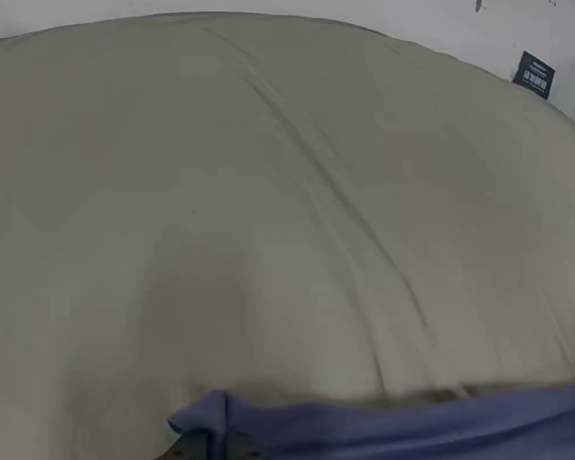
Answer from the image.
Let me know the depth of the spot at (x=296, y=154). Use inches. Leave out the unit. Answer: 9.2
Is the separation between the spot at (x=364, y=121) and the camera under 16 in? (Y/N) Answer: Y
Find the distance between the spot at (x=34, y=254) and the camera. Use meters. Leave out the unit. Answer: 0.140
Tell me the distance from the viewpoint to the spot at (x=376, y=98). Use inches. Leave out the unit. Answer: 13.9
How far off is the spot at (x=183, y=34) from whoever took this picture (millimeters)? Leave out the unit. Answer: 467
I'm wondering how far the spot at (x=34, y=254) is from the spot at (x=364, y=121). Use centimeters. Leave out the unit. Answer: 28.3
